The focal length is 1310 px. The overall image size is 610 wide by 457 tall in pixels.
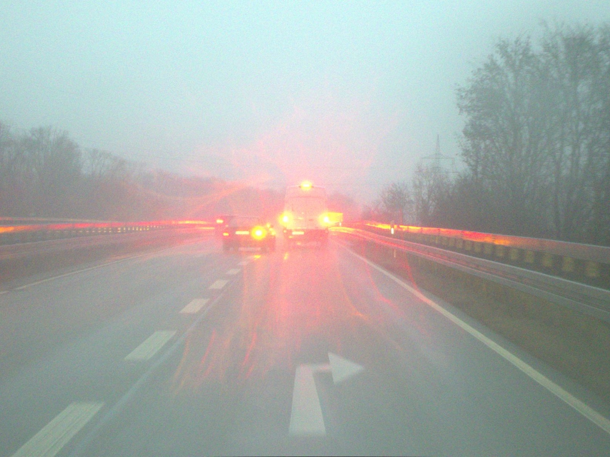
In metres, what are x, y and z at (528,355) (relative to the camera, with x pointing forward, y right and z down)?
(13.33, 2.29, 1.29)

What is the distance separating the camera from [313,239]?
185 feet

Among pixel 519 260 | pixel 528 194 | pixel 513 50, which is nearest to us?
pixel 519 260

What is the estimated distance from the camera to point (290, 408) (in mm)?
9710

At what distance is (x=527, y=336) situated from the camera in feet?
49.4

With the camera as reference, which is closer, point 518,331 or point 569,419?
point 569,419

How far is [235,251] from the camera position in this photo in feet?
161

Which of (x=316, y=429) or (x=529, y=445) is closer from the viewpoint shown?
(x=529, y=445)

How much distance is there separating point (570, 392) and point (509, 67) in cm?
3482

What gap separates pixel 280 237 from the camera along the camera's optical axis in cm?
4913

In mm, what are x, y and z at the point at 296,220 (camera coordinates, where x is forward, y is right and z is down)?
(56336, -366, -327)

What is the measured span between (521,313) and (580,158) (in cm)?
1692

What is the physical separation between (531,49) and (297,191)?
15.0 meters

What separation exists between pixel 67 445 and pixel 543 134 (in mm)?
37098

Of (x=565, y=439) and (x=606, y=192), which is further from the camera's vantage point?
(x=606, y=192)

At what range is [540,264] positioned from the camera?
62.6 feet

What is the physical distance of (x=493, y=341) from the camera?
15.1m

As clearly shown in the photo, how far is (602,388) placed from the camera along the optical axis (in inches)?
433

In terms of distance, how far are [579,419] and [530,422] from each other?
2.34ft

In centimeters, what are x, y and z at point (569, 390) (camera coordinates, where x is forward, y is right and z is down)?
(1078, 219, 133)

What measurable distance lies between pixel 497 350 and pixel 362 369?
2617mm

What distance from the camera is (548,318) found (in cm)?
1869

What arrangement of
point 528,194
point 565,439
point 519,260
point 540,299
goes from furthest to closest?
point 528,194 → point 519,260 → point 540,299 → point 565,439
